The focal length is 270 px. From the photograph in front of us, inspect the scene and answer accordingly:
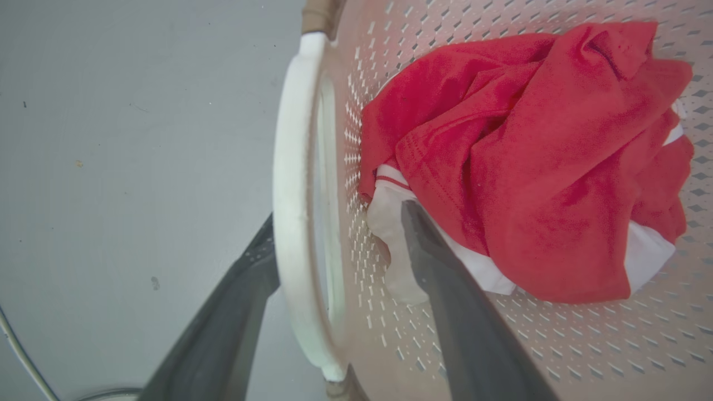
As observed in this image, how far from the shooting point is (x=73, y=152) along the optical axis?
0.874 feet

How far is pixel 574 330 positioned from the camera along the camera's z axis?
0.184 meters

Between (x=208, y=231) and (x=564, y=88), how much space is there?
0.301 meters

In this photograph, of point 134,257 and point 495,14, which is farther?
point 134,257

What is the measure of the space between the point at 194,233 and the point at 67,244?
0.154m

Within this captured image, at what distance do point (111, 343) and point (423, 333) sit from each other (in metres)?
0.332

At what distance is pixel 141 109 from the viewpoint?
0.842 ft

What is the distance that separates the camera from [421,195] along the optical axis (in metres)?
0.198

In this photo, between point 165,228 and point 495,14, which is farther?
point 165,228

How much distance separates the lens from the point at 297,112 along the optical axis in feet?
0.249

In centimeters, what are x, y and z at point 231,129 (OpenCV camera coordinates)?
(-11.2, -5.7, 24.9)

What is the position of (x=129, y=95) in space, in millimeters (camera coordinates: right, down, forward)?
(-216, -93, 256)

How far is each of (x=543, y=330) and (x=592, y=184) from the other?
0.105 m

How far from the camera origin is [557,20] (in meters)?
0.174

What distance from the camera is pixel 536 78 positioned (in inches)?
6.49

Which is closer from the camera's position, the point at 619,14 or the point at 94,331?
the point at 619,14

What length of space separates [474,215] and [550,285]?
2.85 inches

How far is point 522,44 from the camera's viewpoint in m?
0.189

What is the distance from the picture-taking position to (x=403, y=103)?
20.9cm

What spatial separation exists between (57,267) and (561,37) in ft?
1.662

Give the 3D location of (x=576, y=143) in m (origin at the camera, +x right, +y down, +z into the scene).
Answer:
(0.131, -0.028, 0.157)
